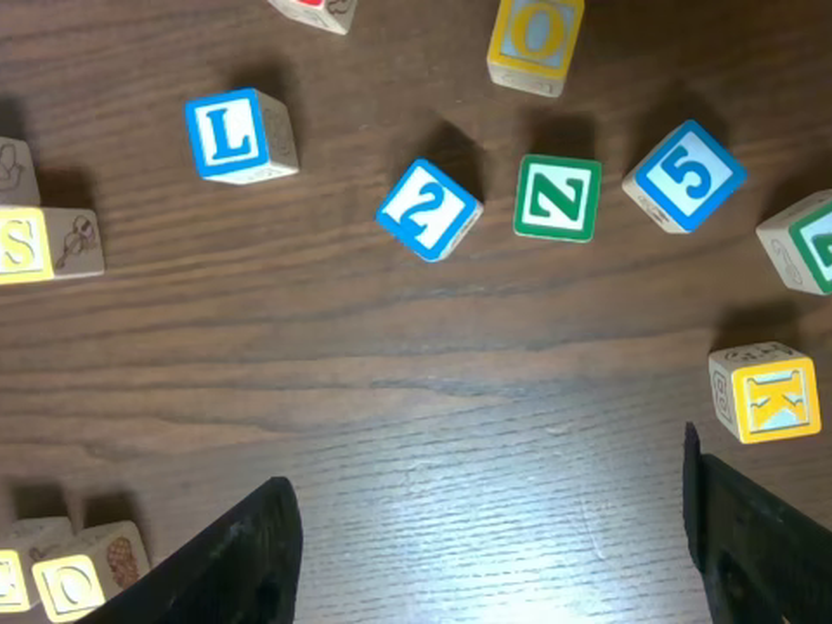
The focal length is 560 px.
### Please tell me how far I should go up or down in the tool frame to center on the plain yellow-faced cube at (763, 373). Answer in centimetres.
down: 3.8

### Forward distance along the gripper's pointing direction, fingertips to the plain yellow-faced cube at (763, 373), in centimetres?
11.1

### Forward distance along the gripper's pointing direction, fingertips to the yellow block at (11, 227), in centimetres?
15.1

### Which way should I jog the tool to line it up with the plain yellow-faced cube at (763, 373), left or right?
right

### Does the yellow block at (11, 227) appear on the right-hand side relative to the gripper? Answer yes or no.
no

